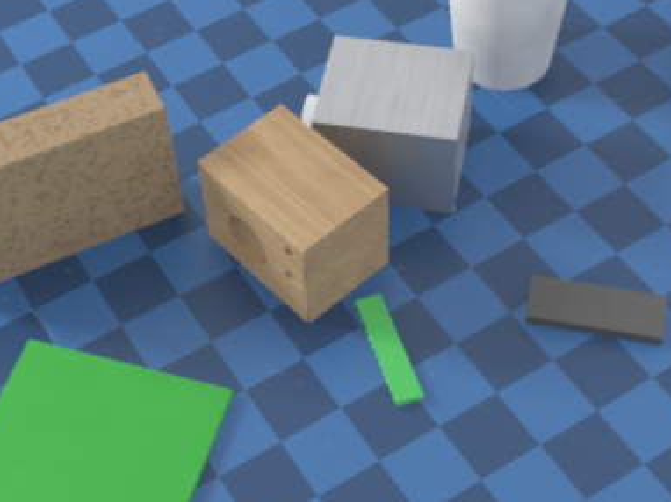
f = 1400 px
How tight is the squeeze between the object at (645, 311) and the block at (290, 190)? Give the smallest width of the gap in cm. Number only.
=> 7
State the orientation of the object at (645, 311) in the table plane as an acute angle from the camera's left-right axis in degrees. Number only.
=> 13
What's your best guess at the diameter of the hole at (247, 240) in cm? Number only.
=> 3
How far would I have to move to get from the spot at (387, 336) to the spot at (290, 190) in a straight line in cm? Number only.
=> 8
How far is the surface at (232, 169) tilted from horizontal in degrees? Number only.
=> 0
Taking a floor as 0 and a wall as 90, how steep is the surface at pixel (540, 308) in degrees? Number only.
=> 1
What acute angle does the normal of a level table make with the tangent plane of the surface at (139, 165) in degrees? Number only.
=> 0
